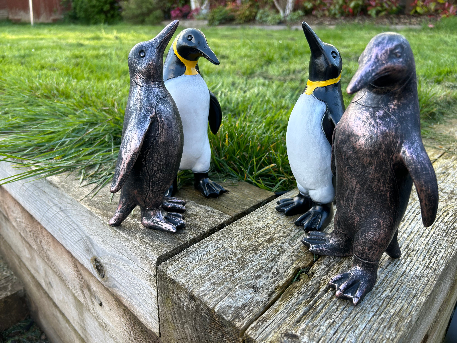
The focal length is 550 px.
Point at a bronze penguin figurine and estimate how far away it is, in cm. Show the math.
Pixel: (377, 166)
Opposite edges: (355, 303), (397, 34)
Span in the image = √((397 − 355)² + (303 − 34)²) = 272 px
Real span ≈ 29.0 cm
Distance from the camera = focal length × real span / span in the image = 550 × 29.0 / 272 = 58.6 cm
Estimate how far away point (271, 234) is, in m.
0.745
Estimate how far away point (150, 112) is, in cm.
67.8
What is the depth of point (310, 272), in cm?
67.0
